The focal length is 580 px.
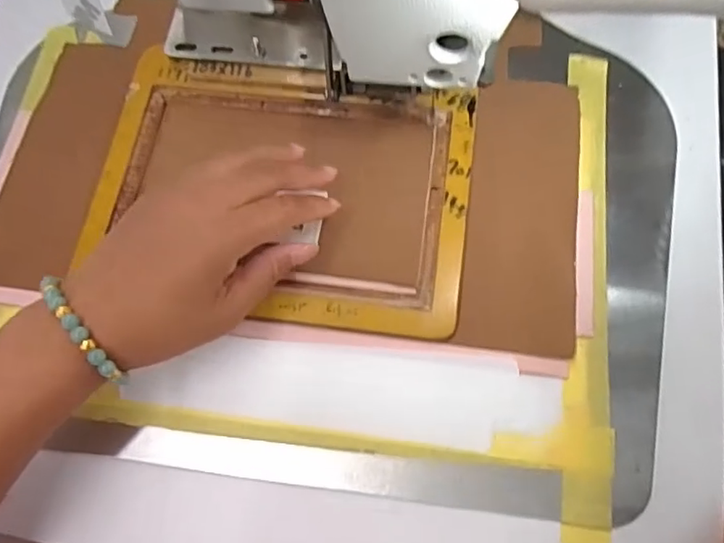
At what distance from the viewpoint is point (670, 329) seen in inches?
12.50

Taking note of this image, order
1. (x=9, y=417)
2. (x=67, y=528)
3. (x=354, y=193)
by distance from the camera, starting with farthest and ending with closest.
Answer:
(x=354, y=193) > (x=67, y=528) > (x=9, y=417)

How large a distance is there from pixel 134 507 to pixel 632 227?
0.319 m

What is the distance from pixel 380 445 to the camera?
0.302 m

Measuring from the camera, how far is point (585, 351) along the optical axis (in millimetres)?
315

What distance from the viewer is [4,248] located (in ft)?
1.150

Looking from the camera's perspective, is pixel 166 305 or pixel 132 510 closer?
pixel 166 305

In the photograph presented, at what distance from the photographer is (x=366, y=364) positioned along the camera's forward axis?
31.8 cm

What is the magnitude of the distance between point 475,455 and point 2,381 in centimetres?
22.7

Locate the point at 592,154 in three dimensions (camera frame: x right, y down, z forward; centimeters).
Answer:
(14.3, -7.3, 35.8)

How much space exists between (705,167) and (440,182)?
0.530 ft

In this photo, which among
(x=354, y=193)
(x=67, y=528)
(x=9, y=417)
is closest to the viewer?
(x=9, y=417)

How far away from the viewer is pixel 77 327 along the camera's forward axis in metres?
0.260

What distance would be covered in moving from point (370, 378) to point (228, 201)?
0.396 ft

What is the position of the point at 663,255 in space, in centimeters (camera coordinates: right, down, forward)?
(17.5, -0.9, 33.3)

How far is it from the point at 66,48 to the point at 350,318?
0.943 feet

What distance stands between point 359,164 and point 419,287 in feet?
0.297

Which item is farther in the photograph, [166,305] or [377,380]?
[377,380]

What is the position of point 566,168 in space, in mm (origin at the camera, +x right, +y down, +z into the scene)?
(126, -63, 356)

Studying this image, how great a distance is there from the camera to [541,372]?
0.312 meters

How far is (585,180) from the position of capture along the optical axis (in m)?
0.352

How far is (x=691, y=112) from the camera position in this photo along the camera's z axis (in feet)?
1.193

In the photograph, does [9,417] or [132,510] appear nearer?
[9,417]
